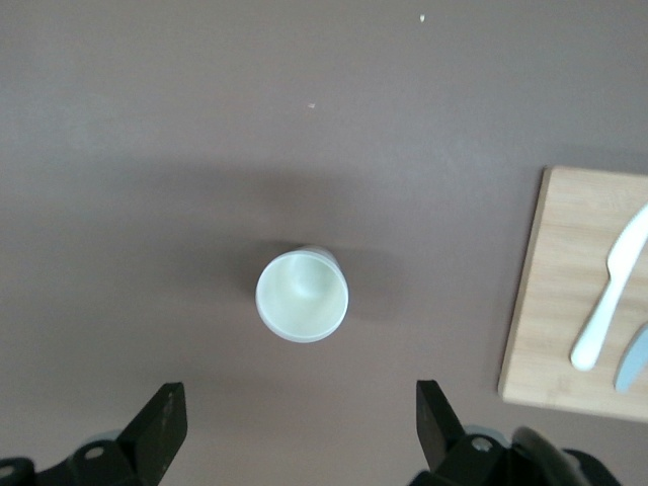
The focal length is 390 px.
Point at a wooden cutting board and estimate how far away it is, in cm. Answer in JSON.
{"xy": [585, 207], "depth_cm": 35.7}
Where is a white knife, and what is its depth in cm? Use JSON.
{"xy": [626, 248], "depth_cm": 35.8}
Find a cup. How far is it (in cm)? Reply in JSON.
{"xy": [302, 291], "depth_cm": 40.3}
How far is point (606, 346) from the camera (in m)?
0.378
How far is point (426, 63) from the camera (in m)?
0.359
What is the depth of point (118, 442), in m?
0.112
